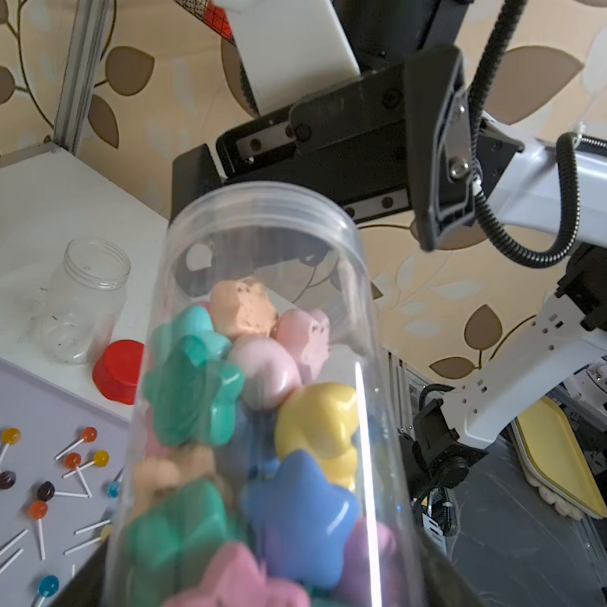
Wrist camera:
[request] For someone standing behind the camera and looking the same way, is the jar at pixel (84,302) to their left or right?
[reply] Left.
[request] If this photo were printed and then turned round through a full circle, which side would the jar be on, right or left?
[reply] Left.
